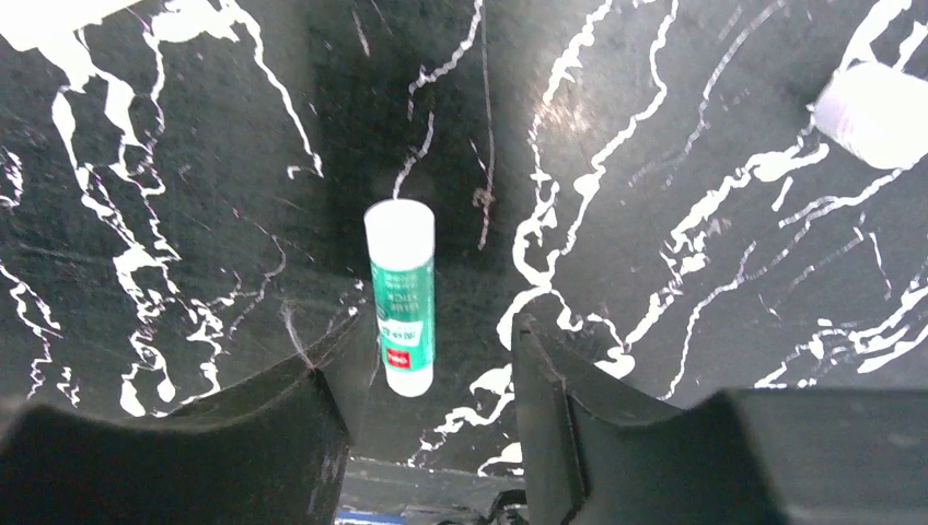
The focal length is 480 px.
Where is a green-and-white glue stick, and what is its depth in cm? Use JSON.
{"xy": [401, 296], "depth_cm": 14.4}
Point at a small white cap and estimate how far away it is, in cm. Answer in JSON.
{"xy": [877, 109], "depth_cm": 11.6}
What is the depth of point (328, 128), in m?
0.13
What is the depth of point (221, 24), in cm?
11.3
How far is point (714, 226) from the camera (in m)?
0.16
